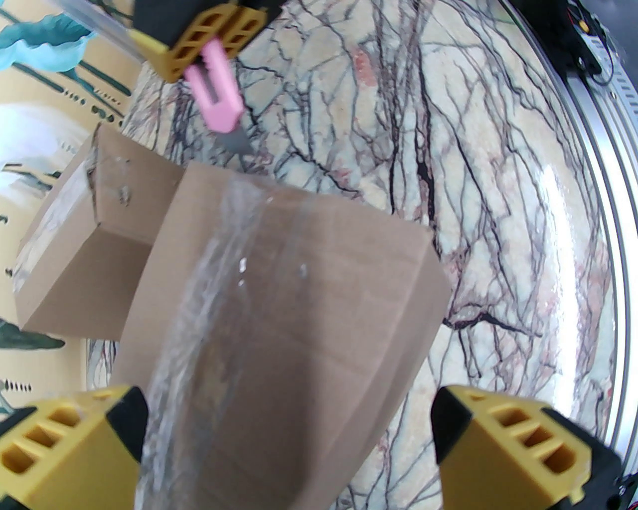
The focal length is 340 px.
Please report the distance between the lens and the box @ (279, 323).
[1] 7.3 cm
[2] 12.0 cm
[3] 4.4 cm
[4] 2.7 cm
2
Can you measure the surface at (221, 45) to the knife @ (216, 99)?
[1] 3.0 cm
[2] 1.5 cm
1
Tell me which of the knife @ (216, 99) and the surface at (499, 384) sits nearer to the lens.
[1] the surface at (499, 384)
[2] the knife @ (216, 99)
2
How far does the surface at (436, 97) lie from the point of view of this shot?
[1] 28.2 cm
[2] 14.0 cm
1
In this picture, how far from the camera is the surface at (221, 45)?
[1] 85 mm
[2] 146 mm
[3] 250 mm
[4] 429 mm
2
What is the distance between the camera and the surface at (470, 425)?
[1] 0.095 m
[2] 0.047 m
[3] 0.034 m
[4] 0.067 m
4
